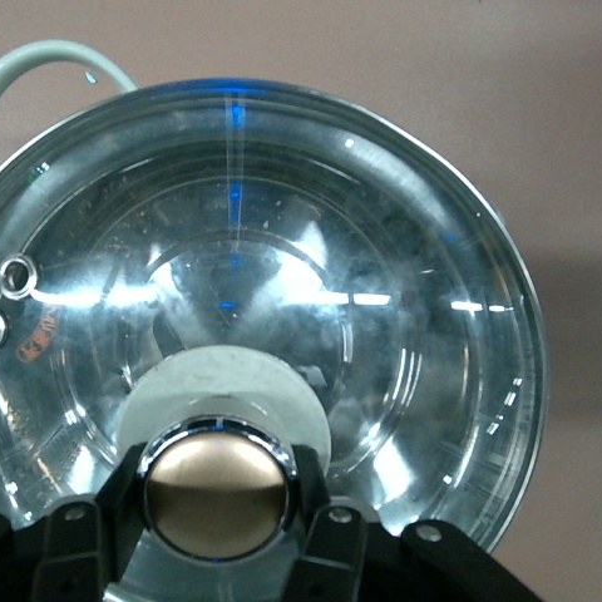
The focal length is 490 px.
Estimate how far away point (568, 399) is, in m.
0.330
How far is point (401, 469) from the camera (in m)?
0.218
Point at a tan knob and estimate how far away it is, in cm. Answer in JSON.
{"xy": [216, 483], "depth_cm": 13.3}
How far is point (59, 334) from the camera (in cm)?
20.9
